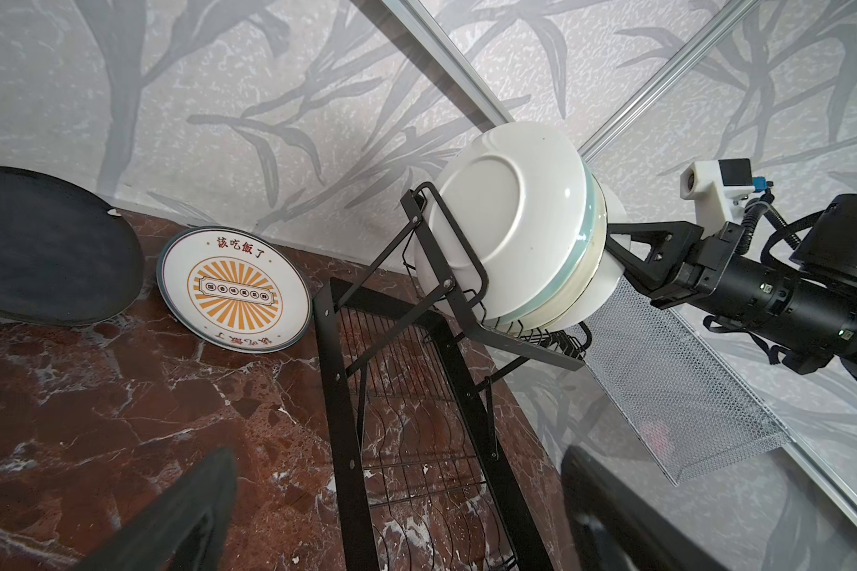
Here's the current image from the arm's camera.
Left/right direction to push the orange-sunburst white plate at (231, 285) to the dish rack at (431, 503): right.
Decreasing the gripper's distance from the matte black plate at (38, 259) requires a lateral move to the left.
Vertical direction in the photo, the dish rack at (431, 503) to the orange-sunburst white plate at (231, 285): up.
